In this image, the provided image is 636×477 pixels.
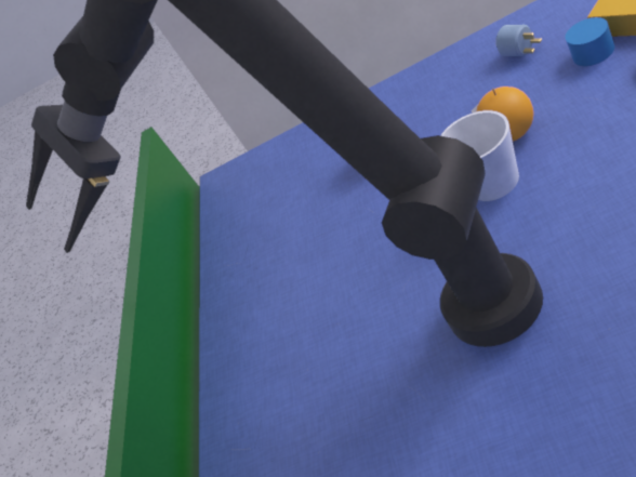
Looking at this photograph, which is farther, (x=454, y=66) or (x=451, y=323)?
(x=454, y=66)

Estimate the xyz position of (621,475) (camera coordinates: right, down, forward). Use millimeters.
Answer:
(255, 199, 688)

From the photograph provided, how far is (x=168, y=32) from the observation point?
1599mm

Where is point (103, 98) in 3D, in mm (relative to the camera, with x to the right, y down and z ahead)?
(-240, -156, 923)

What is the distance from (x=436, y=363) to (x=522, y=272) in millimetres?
132

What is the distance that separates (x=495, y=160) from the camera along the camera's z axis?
94.6 cm

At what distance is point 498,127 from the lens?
0.99 metres

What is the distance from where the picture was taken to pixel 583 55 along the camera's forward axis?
1072 millimetres

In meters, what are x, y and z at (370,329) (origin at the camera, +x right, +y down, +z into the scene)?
(0.060, 0.105, 0.947)

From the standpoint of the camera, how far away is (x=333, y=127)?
70.4 cm

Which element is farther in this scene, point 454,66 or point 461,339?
point 454,66

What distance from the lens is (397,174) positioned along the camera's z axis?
2.386 feet

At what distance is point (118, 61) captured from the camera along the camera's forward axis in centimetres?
87.7

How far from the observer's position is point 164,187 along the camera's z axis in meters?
1.26

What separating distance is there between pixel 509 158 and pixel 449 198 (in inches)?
10.44

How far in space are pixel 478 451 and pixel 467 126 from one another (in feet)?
1.36

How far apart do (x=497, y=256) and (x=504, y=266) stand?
2.3 cm

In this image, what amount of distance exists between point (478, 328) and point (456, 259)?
86 mm

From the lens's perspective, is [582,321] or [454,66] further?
[454,66]

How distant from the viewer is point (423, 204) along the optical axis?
2.367 feet

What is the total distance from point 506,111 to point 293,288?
34.7 centimetres
